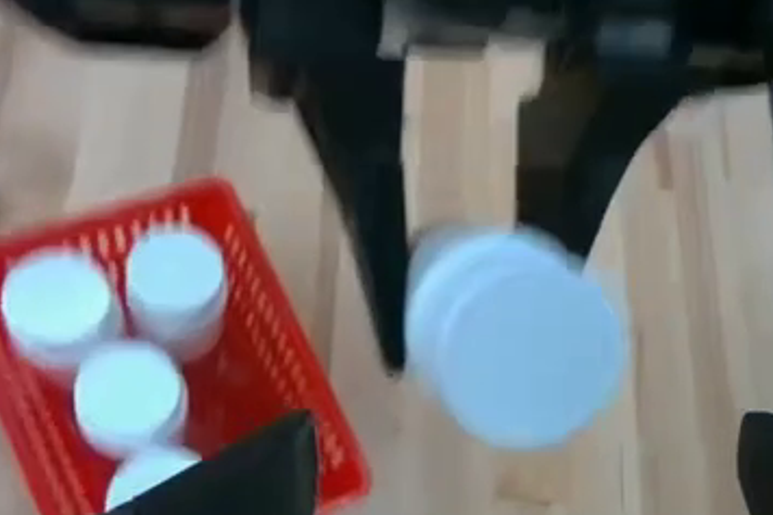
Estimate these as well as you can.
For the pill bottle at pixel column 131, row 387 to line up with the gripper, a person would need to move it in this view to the right.
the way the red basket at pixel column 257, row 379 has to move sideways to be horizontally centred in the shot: right.
